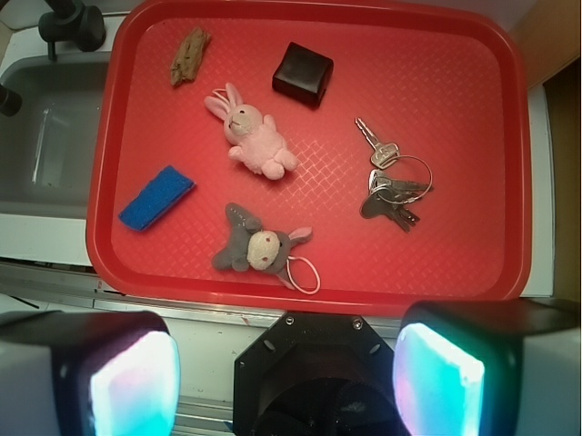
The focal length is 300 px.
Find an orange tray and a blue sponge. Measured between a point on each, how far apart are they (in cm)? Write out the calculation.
Orange tray: pixel (508, 181), depth ~ 27.7 cm
Blue sponge: pixel (156, 198), depth ~ 27.0 cm
Difference in the image plane ~ 33.5 cm
Depth difference = 27.7 - 27.0 = 0.7 cm
Total distance = sqrt(difference in the image plane**2 + depth difference**2) = sqrt(33.5**2 + 0.7**2) = 33.5 cm
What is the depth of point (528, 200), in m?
0.266
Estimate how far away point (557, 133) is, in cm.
27.7
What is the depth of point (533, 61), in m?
0.255
